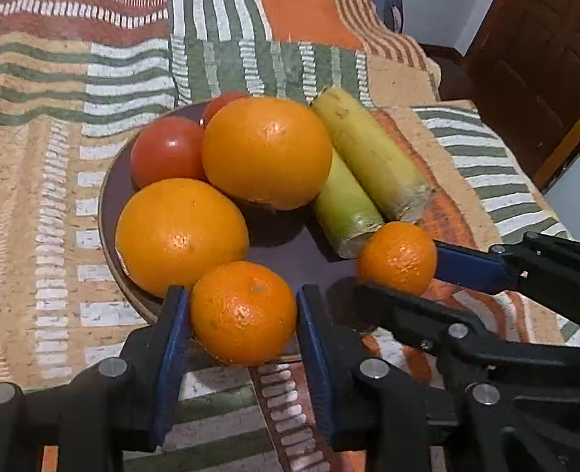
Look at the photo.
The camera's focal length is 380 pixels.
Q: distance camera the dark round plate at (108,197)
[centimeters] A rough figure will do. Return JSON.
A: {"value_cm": 20}
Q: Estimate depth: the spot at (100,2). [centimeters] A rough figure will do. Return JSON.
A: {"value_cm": 28}
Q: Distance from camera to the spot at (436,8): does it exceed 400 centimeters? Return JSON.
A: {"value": false}
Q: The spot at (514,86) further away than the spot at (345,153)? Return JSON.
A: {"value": true}
